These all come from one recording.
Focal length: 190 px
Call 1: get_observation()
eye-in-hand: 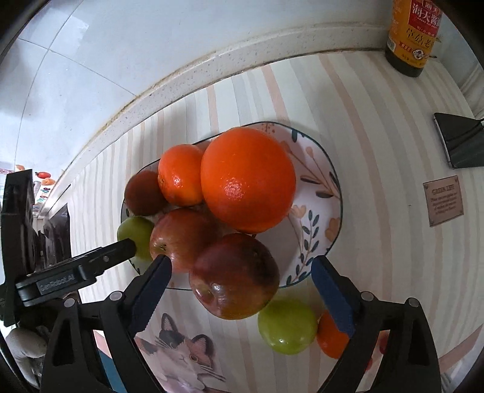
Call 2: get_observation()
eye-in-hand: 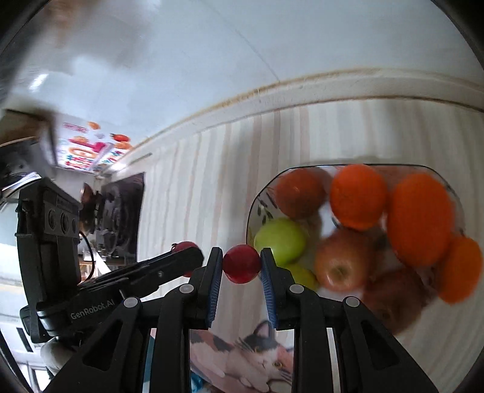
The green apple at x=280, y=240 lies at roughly 18.0 centimetres from the camera.
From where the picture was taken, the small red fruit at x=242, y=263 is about 11.3 centimetres away.
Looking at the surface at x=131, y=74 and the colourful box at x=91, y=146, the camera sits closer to the surface at x=131, y=74.
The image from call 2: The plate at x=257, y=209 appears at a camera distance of 23.9 centimetres.
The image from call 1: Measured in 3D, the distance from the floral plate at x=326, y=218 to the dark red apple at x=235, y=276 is 9.3 centimetres.
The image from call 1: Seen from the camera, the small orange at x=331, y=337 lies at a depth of 11.4 centimetres.
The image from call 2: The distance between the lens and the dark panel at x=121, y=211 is 49.5 centimetres.
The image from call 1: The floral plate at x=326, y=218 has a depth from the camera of 14.8 centimetres.
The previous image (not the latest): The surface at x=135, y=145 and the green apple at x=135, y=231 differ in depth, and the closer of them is the green apple at x=135, y=231.
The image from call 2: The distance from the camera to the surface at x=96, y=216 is 73.0 centimetres.
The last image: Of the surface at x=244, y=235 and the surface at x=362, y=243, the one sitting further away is the surface at x=244, y=235.
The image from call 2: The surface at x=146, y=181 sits 49.0 centimetres from the camera.
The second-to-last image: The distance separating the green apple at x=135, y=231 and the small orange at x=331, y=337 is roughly 21.9 centimetres.
